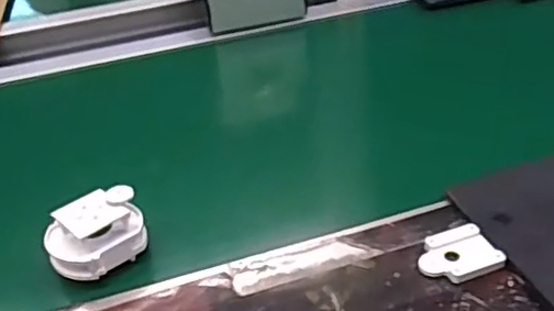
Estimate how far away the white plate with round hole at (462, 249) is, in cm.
47.7
